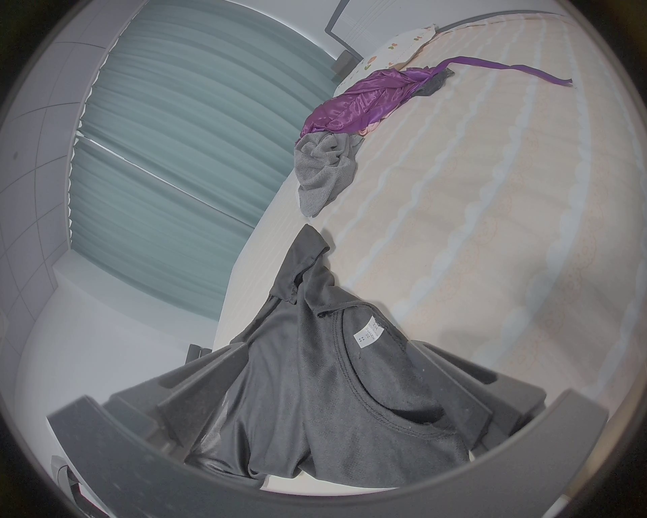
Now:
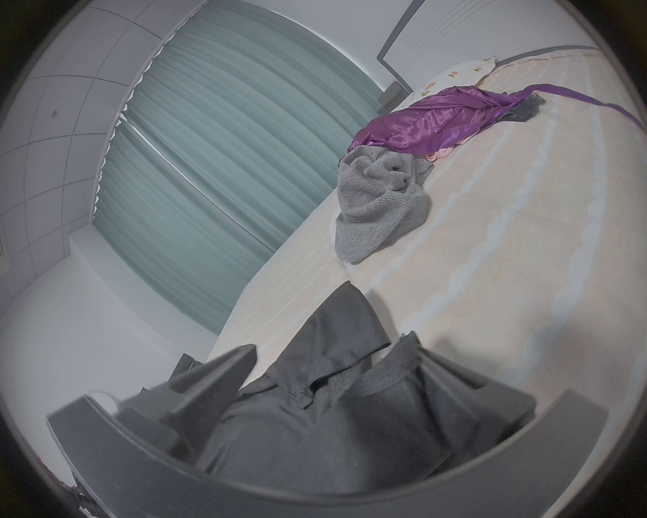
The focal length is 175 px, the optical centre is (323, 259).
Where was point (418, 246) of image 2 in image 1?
[346, 197]
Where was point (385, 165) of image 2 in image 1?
[323, 148]
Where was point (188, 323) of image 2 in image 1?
[186, 316]
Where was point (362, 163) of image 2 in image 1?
[309, 147]
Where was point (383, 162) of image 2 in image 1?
[322, 145]
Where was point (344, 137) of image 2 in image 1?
[301, 109]
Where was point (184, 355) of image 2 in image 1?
[191, 346]
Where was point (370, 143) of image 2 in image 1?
[314, 129]
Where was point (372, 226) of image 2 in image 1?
[320, 189]
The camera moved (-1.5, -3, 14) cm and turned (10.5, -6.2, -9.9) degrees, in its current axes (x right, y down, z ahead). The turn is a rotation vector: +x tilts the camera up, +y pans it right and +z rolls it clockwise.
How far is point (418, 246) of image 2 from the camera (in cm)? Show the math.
Same point in image 1: (346, 197)
Lens distortion: too large to triangulate
Depth ~ 18.2 cm
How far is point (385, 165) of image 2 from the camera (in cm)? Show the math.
Same point in image 1: (323, 148)
Lens distortion: too large to triangulate
Depth ~ 22.1 cm
